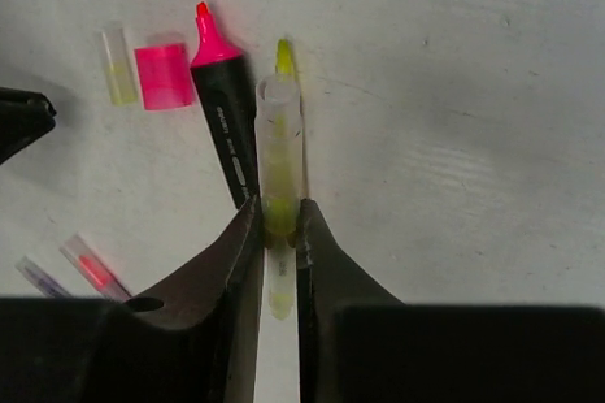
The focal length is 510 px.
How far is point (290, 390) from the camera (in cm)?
29.0
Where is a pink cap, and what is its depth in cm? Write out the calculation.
Location: (164, 73)
Edges: (159, 44), (170, 108)
Size in pixels = sqrt((170 - 159)**2 + (108 - 44)**2) = 65 px
Real size ~ 3.1 cm
Depth = focal length * real size / size in pixels = 510 * 3.1 / 65 = 24.3 cm
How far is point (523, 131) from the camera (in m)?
0.194
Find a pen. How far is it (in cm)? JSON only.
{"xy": [221, 77], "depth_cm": 22.7}
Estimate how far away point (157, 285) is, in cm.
8.6
